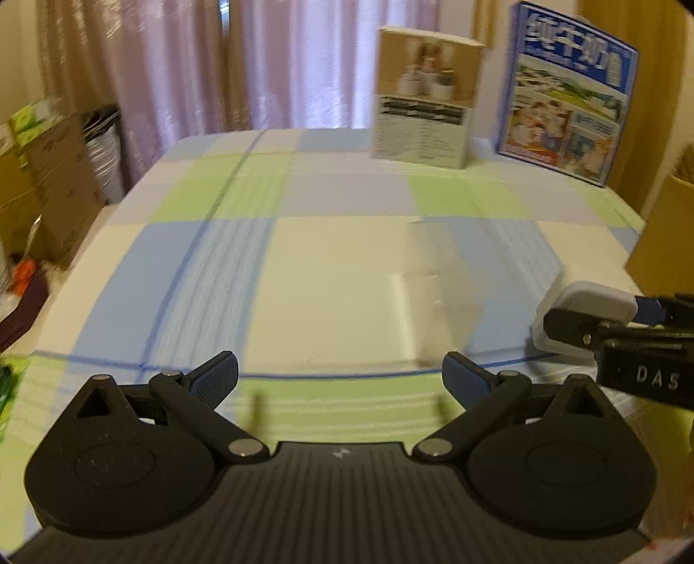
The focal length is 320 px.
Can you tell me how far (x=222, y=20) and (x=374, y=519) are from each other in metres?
1.347

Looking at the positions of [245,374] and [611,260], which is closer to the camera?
[245,374]

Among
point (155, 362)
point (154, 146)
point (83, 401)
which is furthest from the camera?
point (154, 146)

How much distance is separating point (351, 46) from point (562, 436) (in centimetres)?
133.4

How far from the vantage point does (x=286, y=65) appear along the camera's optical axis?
3.402 ft

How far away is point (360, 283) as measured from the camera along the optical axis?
0.243 metres

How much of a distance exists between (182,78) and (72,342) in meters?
1.235

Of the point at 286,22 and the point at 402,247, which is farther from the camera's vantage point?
the point at 286,22

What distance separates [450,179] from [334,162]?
151 mm

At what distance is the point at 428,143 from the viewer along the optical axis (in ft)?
1.278

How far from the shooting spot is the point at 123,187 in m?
1.223

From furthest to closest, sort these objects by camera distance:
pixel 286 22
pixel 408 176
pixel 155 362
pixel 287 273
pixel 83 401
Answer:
1. pixel 286 22
2. pixel 408 176
3. pixel 287 273
4. pixel 155 362
5. pixel 83 401

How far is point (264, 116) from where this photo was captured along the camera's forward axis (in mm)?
1169

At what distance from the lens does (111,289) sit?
0.742 ft

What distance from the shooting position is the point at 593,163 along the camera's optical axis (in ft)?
1.326

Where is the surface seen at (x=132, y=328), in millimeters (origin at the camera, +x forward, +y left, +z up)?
(199, 156, -38)

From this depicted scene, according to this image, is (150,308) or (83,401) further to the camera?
(150,308)

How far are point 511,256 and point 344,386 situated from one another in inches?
7.96

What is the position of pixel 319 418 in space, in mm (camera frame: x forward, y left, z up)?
(164, 13, -78)

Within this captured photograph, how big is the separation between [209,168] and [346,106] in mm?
985

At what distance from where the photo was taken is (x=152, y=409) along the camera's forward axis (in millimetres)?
77

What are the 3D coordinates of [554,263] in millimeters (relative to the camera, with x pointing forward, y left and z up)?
(268, -208, 13)

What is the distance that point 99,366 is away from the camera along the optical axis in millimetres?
171
